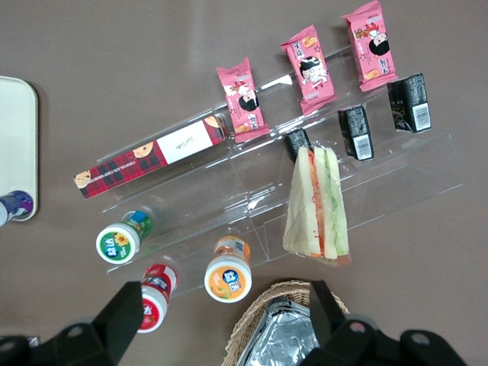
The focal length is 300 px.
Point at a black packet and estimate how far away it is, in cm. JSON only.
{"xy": [407, 93], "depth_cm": 37.8}
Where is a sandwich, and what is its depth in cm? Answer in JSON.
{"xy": [316, 232], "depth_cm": 31.4}
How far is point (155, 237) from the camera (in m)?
0.574
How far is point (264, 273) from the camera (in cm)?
59.0
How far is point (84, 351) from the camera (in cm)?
8.4
